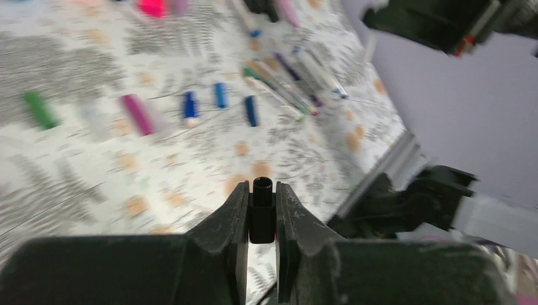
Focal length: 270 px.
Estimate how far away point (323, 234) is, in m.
0.079
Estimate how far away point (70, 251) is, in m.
0.033
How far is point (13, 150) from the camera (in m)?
0.207
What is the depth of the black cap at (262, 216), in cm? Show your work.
Physical size ≈ 3.2 cm
Endpoints: (262, 176), (262, 243)
Size in the image = 243 - 176 = 67 px
Distance from the camera = focal length · physical size / size in the image = 270 · 3.2 / 67 = 12.9 cm
